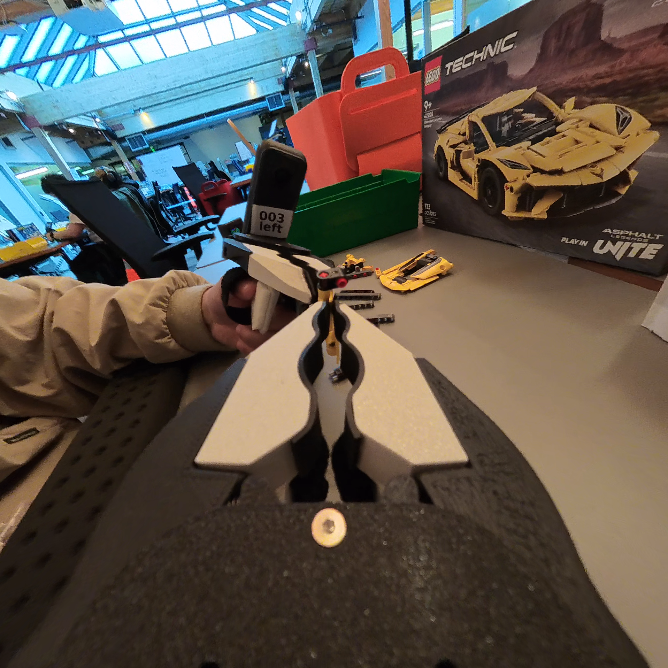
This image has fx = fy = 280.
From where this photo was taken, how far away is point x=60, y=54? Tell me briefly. The camera is 4.283 metres from point x=60, y=54.
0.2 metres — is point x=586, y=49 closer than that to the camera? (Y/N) N
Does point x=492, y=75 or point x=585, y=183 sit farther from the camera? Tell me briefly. Point x=492, y=75 is further.
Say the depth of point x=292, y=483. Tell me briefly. 0.208 metres or so.
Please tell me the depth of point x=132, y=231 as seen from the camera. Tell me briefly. I'd say 1.211 metres.
